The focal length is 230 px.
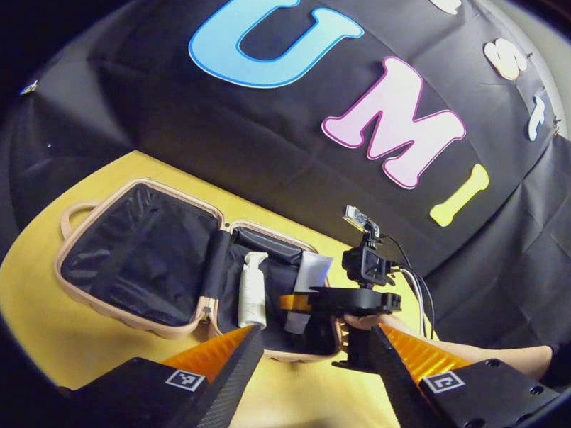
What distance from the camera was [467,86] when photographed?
0.398 meters

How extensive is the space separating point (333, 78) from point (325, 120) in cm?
12.2

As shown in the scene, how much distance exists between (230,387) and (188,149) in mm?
638

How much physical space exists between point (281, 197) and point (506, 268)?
3.532 feet

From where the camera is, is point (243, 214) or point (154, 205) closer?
point (154, 205)

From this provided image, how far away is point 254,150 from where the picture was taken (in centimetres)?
56.8

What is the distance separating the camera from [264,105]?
0.471 m

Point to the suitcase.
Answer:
(98, 300)

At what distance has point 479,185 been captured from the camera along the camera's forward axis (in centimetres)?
62.4

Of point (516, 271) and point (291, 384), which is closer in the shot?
point (291, 384)

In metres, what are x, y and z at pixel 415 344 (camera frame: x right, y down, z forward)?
(0.068, 0.082, 0.091)

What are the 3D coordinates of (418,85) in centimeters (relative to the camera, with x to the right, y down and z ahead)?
(31.1, -37.9, 41.5)

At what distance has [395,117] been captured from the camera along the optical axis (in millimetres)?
480

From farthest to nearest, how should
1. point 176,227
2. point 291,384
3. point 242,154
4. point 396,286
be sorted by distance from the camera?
point 396,286, point 242,154, point 176,227, point 291,384

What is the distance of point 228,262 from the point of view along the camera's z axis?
0.449 meters

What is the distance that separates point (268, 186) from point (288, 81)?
33.4 centimetres

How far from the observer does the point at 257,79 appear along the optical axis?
0.422m

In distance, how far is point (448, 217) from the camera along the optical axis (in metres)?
0.716
